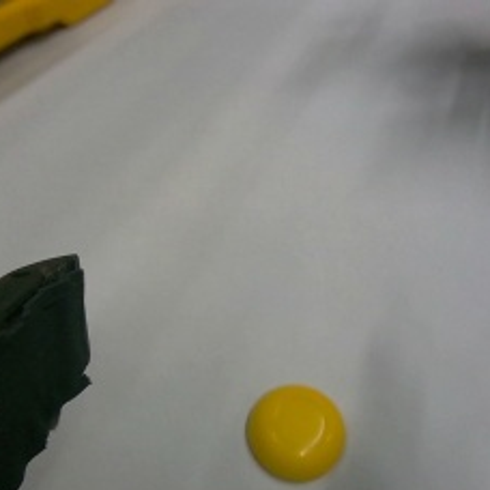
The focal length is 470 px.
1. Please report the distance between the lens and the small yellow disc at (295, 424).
138 millimeters.
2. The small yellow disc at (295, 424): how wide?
29 millimeters.
